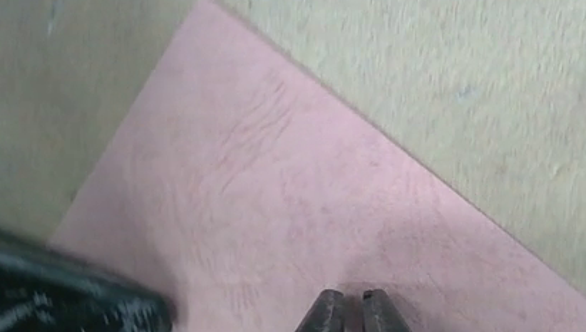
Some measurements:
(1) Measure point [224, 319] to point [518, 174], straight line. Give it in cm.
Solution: 8.3 centimetres
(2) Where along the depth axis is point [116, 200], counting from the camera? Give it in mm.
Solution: 167 millimetres
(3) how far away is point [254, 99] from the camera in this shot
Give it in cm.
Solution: 15.4 centimetres
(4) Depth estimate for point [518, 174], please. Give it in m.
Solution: 0.138 metres
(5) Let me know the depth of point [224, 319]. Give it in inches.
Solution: 6.4 inches
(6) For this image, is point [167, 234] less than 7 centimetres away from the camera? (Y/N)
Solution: N
